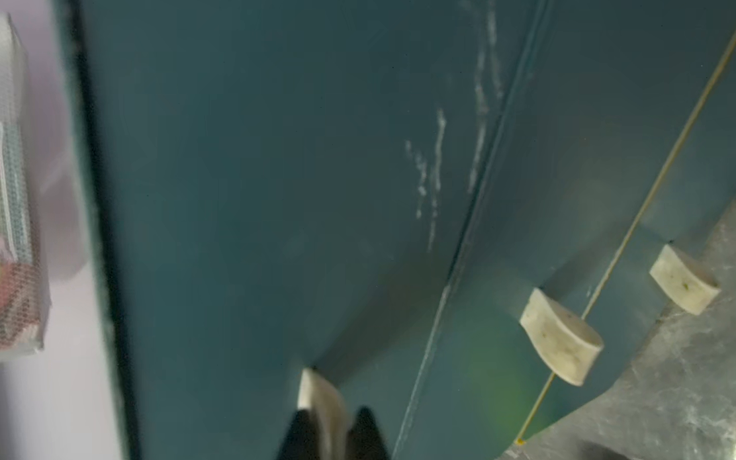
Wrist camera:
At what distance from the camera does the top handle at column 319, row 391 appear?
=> About 9.5 centimeters
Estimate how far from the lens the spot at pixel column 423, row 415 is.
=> About 14.0 centimeters
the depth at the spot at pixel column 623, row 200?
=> About 13.6 centimeters
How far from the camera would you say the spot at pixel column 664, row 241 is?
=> About 17.3 centimeters
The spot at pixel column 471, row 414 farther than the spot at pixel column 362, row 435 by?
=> About 7.2 centimeters
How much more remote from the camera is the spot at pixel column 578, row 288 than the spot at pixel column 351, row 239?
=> About 6.9 centimeters
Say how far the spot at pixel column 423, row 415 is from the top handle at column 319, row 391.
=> About 5.6 centimeters
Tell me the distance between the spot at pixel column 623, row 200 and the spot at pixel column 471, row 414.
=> About 8.0 centimeters
